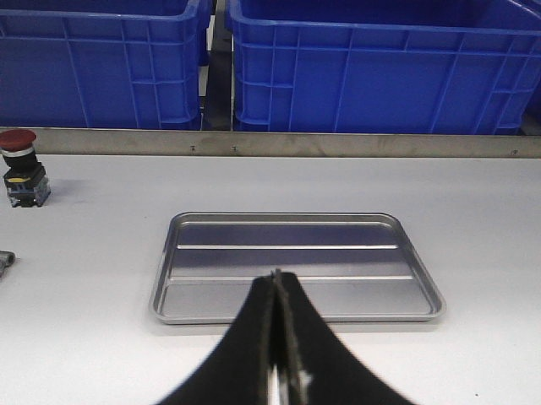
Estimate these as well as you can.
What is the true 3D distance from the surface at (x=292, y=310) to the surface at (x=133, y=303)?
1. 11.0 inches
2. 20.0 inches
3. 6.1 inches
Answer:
1
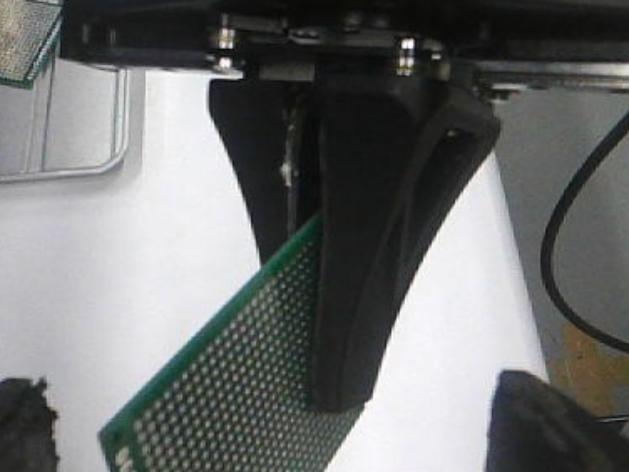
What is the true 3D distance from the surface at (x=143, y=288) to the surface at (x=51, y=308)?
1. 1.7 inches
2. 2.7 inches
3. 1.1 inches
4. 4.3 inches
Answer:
1
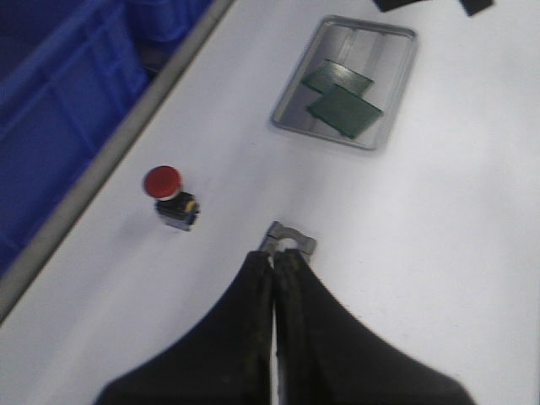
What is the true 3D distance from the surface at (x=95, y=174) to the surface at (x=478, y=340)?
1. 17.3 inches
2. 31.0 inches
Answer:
1
